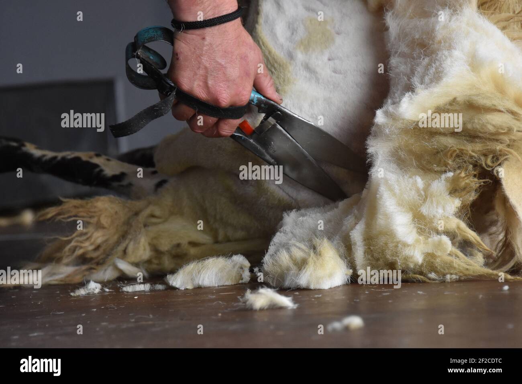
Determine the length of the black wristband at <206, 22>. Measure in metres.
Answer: 0.076
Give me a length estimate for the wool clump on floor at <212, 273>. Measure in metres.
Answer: 0.093
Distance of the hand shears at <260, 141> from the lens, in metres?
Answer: 0.887
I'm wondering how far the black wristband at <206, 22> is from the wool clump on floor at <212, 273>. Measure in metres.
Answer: 0.270
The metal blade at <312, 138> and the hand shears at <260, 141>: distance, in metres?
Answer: 0.060
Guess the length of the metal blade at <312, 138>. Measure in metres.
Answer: 0.147
